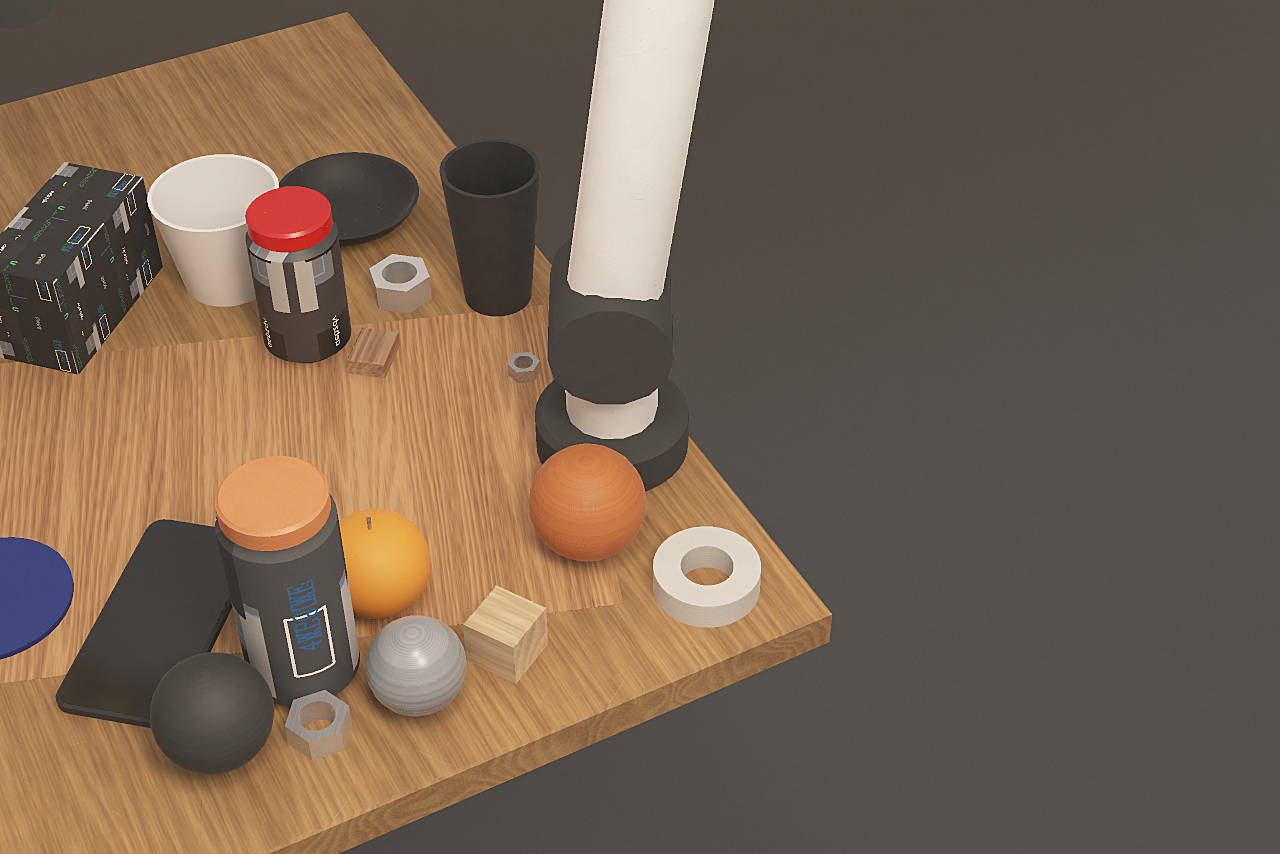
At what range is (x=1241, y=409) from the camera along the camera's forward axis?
2.381m

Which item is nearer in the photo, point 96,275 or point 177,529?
point 177,529

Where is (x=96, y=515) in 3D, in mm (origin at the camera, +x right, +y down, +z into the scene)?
(-343, 56, 1196)

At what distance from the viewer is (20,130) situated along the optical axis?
1502 millimetres

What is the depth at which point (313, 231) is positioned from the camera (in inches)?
48.31

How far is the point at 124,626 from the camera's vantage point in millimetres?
1119

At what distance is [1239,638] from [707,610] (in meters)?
1.181

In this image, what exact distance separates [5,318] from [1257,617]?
4.727 ft

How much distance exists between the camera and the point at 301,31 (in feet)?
5.276

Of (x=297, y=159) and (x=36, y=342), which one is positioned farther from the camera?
(x=297, y=159)

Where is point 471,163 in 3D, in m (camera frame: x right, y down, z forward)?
(-0.116, -0.181, 1.306)

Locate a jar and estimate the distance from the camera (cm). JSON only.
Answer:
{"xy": [297, 274], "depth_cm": 124.0}

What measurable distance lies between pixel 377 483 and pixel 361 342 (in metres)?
0.124

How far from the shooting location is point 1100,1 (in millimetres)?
3088

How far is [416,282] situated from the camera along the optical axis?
133.2 cm

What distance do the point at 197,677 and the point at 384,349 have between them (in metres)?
0.337

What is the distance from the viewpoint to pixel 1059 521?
224.1 cm

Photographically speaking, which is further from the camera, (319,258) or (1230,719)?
(1230,719)

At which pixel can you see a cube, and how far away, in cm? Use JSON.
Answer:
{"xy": [505, 634], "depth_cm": 108.0}
